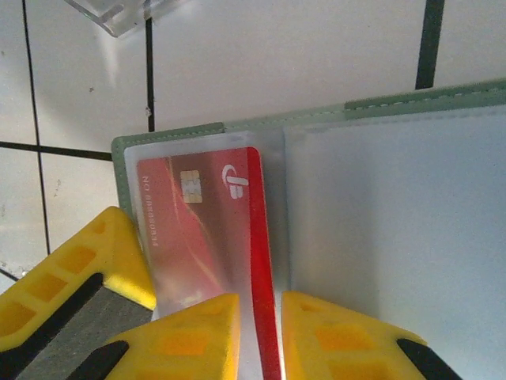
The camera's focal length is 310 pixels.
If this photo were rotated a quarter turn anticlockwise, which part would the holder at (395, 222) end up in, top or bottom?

top

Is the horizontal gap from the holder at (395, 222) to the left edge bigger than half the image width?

yes

